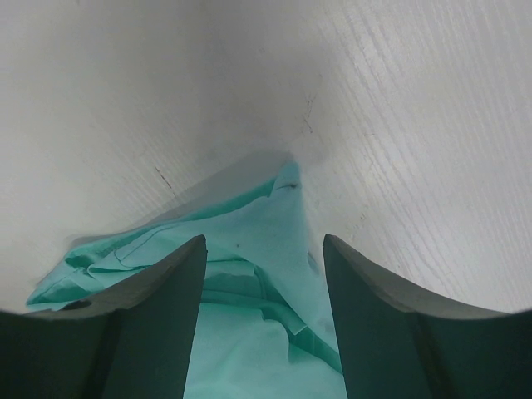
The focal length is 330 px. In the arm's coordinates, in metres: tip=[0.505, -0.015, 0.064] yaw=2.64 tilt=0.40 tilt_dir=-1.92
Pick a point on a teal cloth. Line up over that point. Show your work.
Teal cloth: at (264, 338)
Going straight down, the gripper lands at: (267, 218)
Gap right in the image ≈ -0.001 m
Gap up in the image ≈ -0.081 m
Image right, in the arm's axes = (cos(yaw), sin(yaw)) = (cos(2.64), sin(2.64)) = (-0.877, 0.481)
Image up, in the arm's axes = (-sin(yaw), cos(yaw)) = (-0.481, -0.877)
Move = gap right * image right + gap up * image up = -0.001 * (-0.877, 0.481) + (-0.081) * (-0.481, -0.877) = (0.040, 0.071) m
Goal = tip + move = (0.505, -0.015) + (0.040, 0.071) = (0.545, 0.056) m
Distance to move = sqrt(0.040^2 + 0.071^2) = 0.081 m
Already lined up (within 0.02 m)? 0.081 >= 0.02, so no
